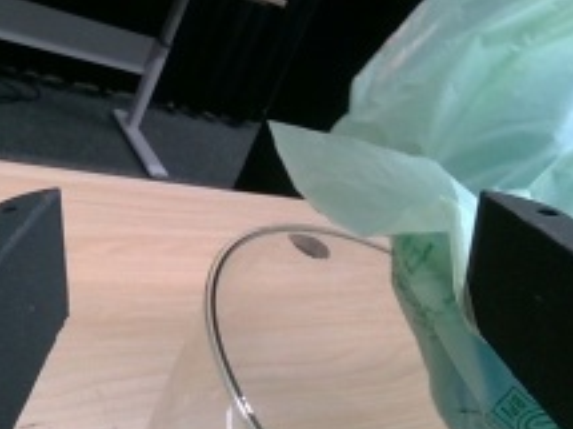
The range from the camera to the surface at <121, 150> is 212.9 cm.
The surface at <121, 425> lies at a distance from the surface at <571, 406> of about 27.7 cm.
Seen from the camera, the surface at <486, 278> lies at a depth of 10.1 cm.
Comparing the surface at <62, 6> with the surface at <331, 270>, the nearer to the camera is the surface at <331, 270>.
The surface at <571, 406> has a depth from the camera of 8.4 cm.
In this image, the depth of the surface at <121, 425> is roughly 31.2 cm.
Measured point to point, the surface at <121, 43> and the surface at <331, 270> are 201.9 cm apart.
